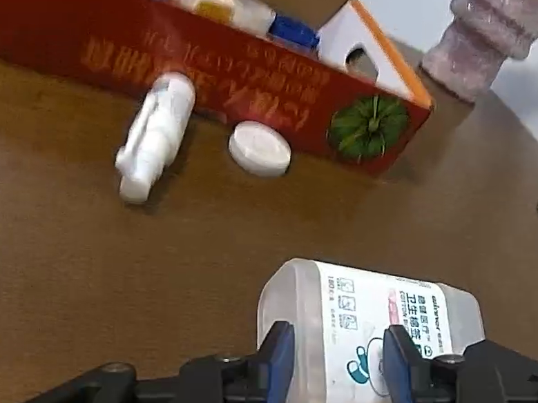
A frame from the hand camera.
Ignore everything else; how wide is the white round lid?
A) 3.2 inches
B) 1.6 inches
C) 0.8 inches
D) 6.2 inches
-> B)
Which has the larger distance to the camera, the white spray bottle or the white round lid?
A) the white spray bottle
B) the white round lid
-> B)
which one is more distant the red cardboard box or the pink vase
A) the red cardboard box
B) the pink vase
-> B)
